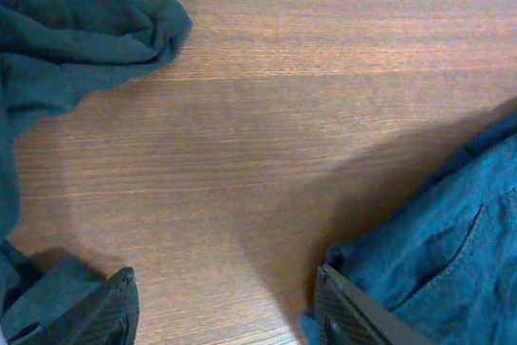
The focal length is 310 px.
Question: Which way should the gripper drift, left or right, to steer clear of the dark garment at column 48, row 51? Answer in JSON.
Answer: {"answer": "right"}

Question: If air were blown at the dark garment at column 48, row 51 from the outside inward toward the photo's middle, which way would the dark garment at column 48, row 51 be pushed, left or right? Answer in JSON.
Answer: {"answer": "right"}

